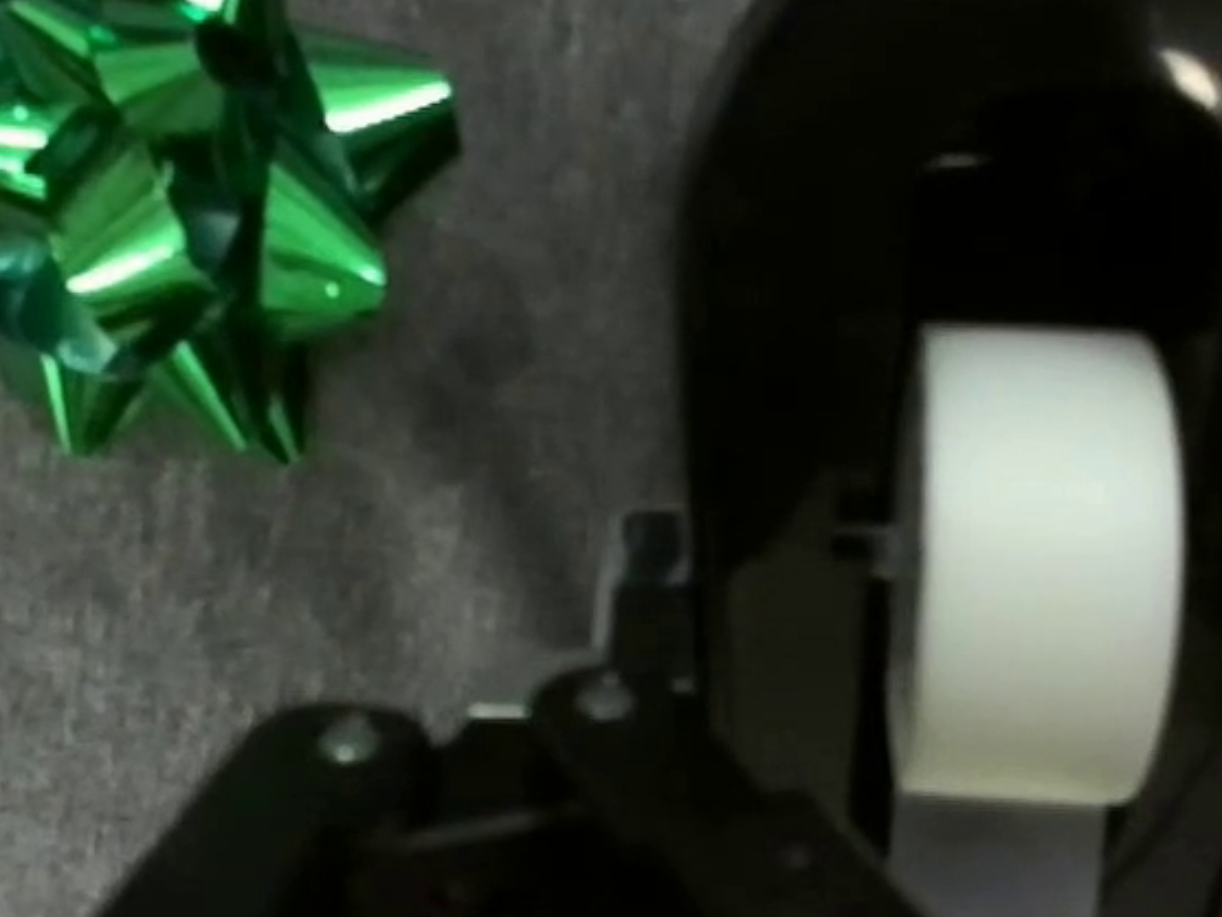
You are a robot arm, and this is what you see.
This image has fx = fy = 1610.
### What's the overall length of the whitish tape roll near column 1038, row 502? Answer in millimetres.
40

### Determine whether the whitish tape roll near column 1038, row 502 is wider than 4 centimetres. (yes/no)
No

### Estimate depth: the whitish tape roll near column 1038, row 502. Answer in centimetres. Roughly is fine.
13

